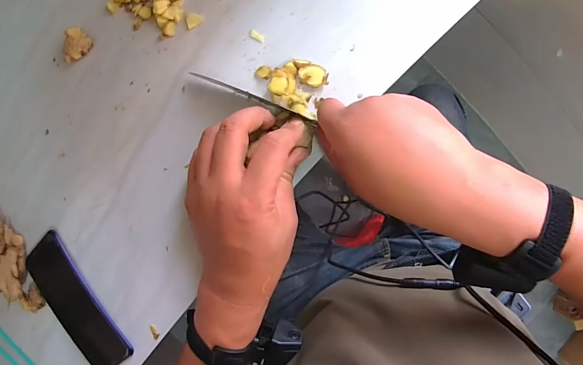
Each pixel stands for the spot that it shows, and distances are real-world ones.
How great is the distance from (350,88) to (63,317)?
1008 mm

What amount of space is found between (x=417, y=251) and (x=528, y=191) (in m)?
0.344

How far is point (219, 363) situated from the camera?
0.954 feet

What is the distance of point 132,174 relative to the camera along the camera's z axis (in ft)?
1.071

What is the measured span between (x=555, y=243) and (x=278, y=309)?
1.349ft

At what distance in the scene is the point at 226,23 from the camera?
0.320 meters

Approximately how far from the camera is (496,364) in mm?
208

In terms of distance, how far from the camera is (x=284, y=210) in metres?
0.280

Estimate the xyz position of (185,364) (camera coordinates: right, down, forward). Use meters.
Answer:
(-0.113, 0.177, 0.314)

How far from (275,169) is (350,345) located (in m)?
0.161

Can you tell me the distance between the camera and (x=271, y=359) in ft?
1.044

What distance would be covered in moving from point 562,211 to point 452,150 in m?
0.087

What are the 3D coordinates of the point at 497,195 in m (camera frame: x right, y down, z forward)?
(0.128, 0.007, 0.197)

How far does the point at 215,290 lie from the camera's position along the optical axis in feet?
0.917

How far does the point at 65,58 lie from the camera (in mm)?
315

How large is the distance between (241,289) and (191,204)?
0.252 feet

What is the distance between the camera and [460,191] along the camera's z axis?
0.206 m

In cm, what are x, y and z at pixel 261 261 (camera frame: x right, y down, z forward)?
(-2.3, 5.7, 25.7)
